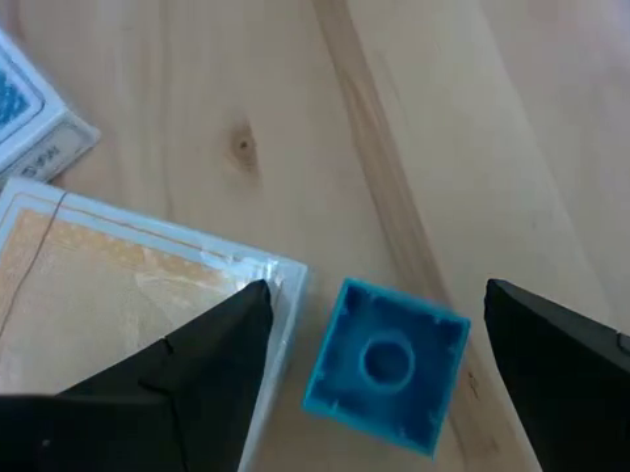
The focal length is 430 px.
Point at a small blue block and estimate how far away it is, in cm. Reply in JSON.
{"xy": [381, 384], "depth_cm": 10.8}
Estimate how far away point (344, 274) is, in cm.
13.4
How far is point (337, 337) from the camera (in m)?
0.111
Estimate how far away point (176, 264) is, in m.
0.116
